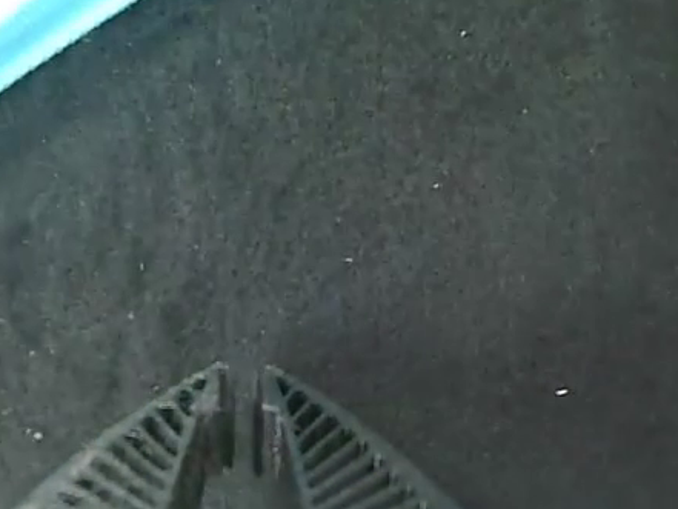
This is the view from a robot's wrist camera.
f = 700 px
| the spot at (552, 160) ↔ the spot at (428, 197) distance (inches) | 1 |
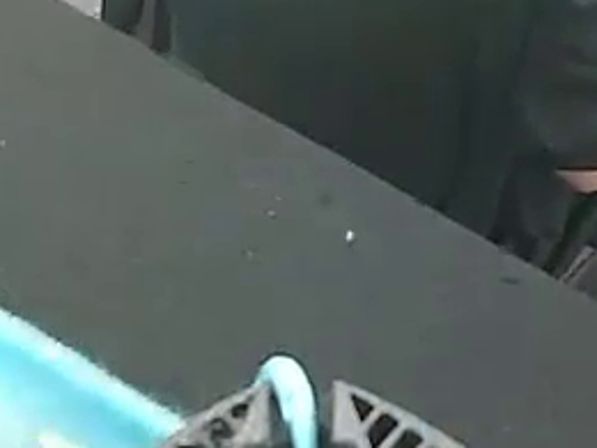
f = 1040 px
| the spot at (173, 164) ↔ the spot at (104, 90) distance (inches) | 3 |
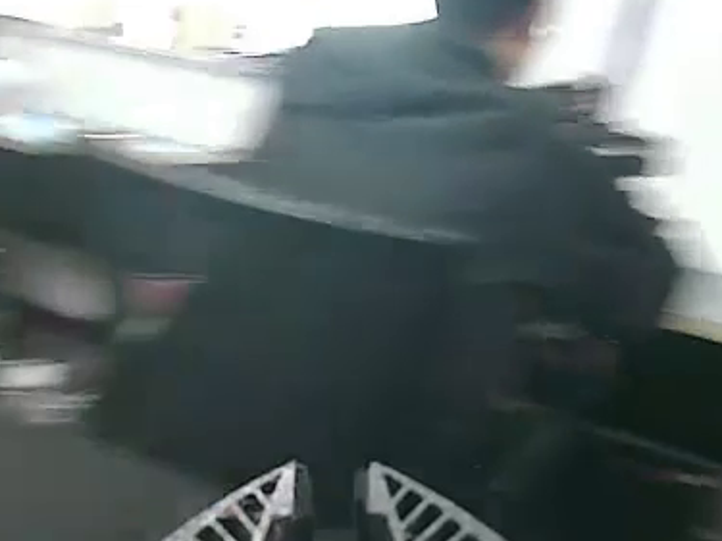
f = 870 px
| the spot at (412, 58) ↔ the spot at (715, 77) distance (inches) | 45 |
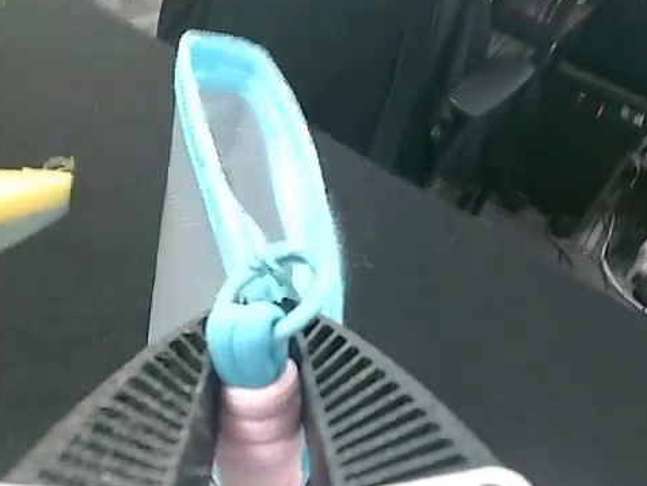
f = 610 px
| the spot at (111, 71) ↔ the spot at (84, 212) distance (inches) | 7 |
